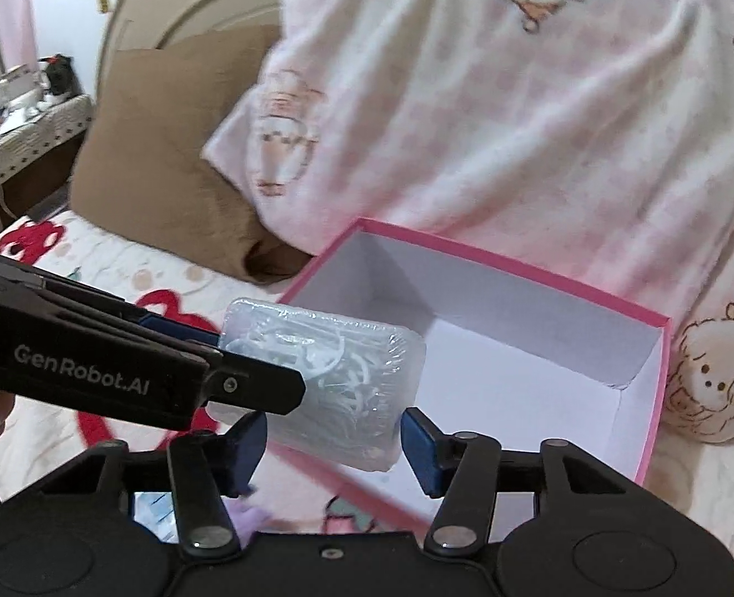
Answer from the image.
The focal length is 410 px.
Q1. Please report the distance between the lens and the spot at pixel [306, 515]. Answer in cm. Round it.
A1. Estimated at 30 cm.

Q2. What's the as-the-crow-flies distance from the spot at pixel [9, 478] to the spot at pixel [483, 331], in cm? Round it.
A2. Best guess: 55 cm.

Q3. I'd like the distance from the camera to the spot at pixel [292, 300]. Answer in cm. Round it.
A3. I'd estimate 33 cm.

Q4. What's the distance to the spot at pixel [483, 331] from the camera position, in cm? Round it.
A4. Roughly 39 cm from the viewpoint.

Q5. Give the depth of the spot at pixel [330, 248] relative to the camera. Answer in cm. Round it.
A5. The camera is 35 cm from the spot at pixel [330, 248].

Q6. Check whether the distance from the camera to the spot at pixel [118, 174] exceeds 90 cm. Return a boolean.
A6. False

